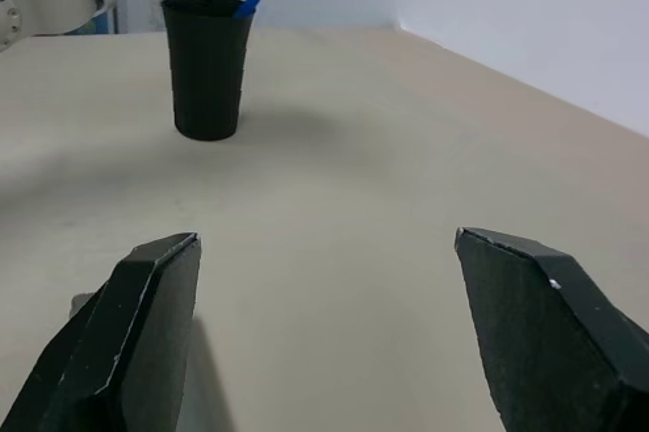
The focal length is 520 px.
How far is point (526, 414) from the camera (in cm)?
7.6
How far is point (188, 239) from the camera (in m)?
0.095
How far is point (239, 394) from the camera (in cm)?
23.6
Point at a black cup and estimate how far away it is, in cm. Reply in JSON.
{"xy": [212, 83], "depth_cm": 43.4}
